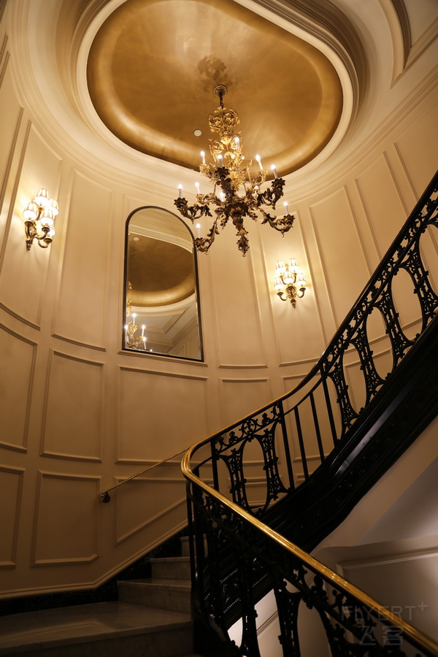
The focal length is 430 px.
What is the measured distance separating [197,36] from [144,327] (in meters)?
3.79

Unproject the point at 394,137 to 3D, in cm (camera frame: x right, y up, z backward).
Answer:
(256, 279, -635)

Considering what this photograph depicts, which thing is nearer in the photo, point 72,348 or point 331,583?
point 331,583

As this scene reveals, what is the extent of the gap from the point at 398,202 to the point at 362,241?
27.7 inches

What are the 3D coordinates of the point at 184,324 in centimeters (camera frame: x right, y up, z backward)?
(-50, 6, -632)

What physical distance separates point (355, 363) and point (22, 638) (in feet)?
15.4

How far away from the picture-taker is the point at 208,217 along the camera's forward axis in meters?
7.18

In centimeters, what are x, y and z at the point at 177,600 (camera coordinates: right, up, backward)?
(-30, -195, -312)

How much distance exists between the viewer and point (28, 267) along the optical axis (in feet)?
16.0

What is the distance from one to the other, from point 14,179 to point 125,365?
8.16 ft

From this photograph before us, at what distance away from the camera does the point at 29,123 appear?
541cm

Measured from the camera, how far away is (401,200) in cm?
597

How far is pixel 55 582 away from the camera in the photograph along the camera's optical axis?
3.97m

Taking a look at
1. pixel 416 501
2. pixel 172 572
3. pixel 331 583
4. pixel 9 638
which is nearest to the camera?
pixel 331 583

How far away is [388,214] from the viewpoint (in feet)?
20.1

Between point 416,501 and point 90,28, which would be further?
point 90,28

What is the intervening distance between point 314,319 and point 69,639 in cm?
512

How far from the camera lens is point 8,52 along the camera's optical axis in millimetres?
4695

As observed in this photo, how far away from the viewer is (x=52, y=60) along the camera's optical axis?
5.33 m

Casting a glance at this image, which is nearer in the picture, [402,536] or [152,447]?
[402,536]

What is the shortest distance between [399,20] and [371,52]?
1.68ft

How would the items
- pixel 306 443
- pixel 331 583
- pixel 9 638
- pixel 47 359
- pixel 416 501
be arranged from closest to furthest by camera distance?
1. pixel 331 583
2. pixel 9 638
3. pixel 416 501
4. pixel 47 359
5. pixel 306 443

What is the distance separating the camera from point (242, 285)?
6898 mm
